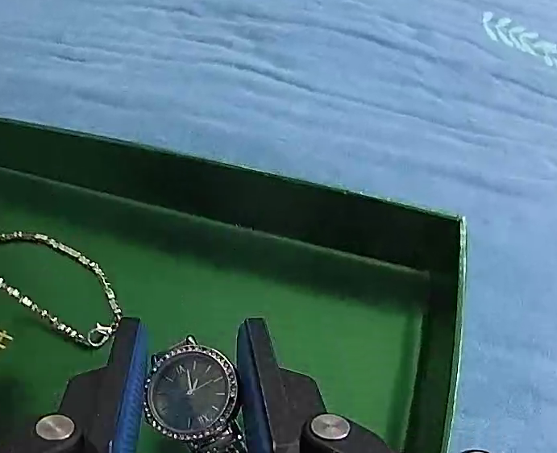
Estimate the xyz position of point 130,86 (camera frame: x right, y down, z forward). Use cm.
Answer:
(-8.2, -8.0, 26.6)

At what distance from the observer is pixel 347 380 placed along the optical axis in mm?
159

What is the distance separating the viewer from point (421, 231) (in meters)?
0.170

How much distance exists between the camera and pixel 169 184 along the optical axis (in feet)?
0.613

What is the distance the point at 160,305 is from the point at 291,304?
0.046 meters

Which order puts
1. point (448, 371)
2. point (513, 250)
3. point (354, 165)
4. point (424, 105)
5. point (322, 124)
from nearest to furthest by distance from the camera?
point (448, 371) < point (513, 250) < point (354, 165) < point (322, 124) < point (424, 105)

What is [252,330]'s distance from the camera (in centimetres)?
11.4

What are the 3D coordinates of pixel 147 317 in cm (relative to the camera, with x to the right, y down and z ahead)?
(-4.5, 3.2, 16.8)

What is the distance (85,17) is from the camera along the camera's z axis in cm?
32.5

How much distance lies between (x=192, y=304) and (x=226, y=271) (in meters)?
0.018

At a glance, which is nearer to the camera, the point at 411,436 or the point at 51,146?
the point at 411,436

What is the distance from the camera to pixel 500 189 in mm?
229

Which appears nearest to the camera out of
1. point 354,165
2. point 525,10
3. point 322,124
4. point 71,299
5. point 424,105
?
point 71,299

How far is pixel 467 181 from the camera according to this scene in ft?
0.758

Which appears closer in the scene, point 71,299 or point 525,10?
point 71,299

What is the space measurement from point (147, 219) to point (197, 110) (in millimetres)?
85

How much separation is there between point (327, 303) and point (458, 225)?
53mm

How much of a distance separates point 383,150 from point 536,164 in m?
0.091

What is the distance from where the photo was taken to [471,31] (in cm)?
34.8

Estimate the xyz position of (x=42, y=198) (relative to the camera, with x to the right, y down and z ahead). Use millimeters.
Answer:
(-101, -12, 197)

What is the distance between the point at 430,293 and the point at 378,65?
0.176 m

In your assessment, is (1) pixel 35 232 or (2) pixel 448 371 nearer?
(2) pixel 448 371

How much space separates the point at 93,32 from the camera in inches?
12.15
